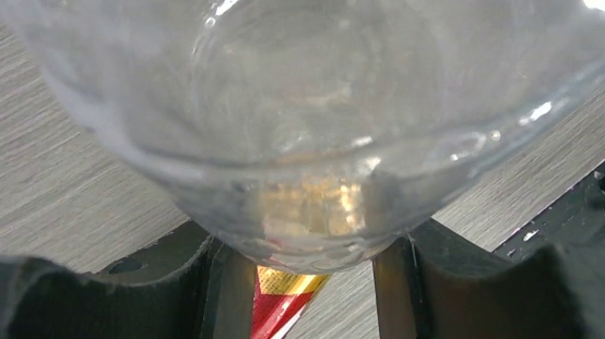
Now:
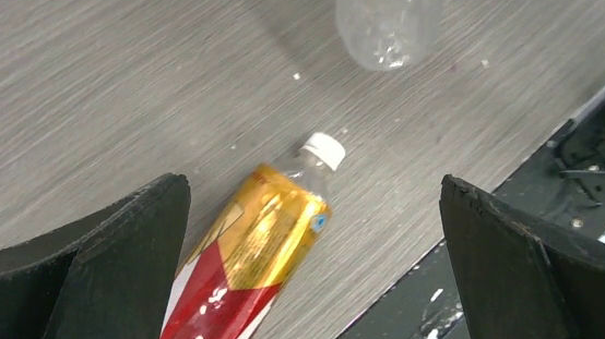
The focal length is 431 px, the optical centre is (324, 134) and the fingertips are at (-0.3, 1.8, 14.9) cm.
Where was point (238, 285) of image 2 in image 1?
[271, 287]
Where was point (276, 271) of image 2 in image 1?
[309, 280]
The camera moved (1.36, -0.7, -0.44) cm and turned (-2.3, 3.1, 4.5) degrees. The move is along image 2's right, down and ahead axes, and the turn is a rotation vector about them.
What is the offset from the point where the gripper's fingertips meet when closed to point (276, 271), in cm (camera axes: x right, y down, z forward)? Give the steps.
Same point in image 1: (309, 280)
Lens distortion: small
With the camera's turn undone = (309, 280) rotated by (2.3, -3.1, -4.5) degrees = (297, 263)
Shift in x = 297 - 276 = 21 px
Pixels from centre = 297 - 324 = -27 px
Depth = (focal length * move right - pixels from centre * move ahead) / shift = (431 * 1.36 - (-27) * (-0.44)) / 21 = (586.16 - 11.88) / 21 = 574.28 / 21 = 27.3 cm
Right of the camera = (x - centre x) * depth / focal length = (276 - 324) * 27.3 / 431 = -3.0 cm
Down from the camera = (y - centre y) * depth / focal length = (271 - 134) * 27.3 / 431 = 8.7 cm
Offset = (right, down, depth) - fingertips = (-3.0, 8.7, 27.3) - (-0.3, 1.8, 14.9) = (-2.7, 6.9, 12.4) cm
Between the fingers? no
